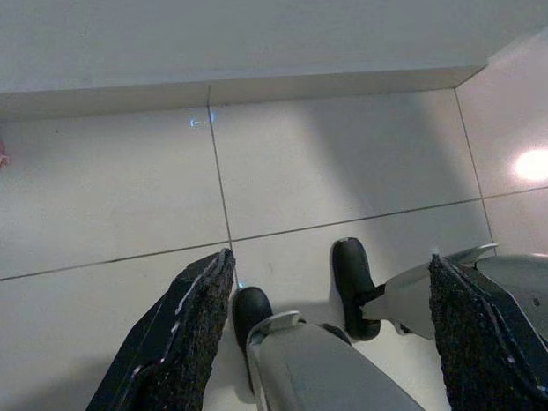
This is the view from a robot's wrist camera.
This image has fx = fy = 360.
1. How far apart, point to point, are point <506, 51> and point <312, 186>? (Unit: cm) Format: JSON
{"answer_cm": 55.6}
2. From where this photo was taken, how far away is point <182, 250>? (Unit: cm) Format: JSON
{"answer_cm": 62.9}
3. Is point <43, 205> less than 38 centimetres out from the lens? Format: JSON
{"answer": false}
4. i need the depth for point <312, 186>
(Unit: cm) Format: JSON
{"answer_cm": 71.0}
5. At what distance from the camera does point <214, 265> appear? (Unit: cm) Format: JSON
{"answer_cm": 9.9}
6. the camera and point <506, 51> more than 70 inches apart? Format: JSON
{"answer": false}
